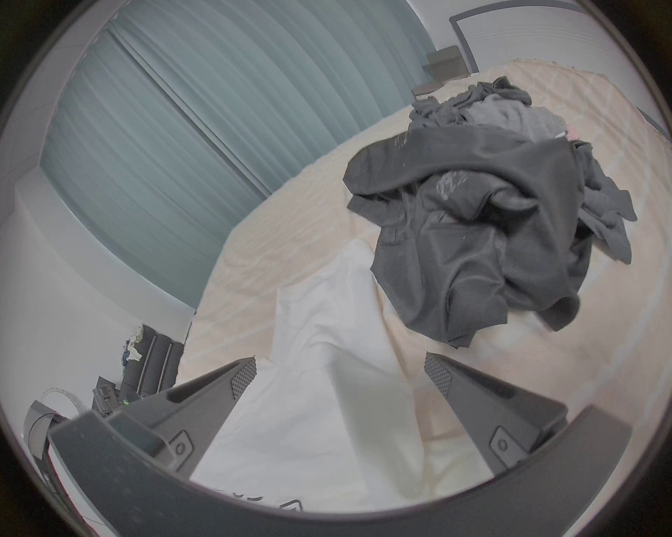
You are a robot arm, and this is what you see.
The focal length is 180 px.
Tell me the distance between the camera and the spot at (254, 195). Around 48.1 inches.
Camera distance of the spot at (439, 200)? Around 5.2 inches.
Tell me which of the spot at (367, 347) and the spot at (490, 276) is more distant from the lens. The spot at (367, 347).
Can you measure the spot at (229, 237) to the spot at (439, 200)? Around 45.6 inches.
